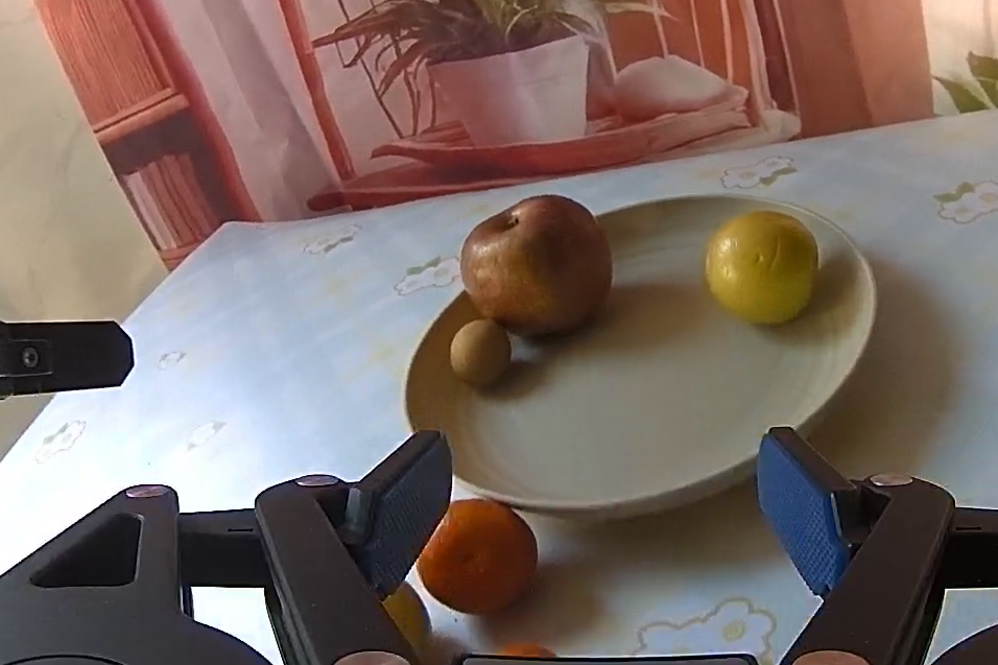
[request] Is the yellow lemon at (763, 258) closer to the image's left edge than to its right edge?
[reply] no
[request] Going by the picture, should the yellow lemon be shifted right or left to make it less off-centre?
[reply] left
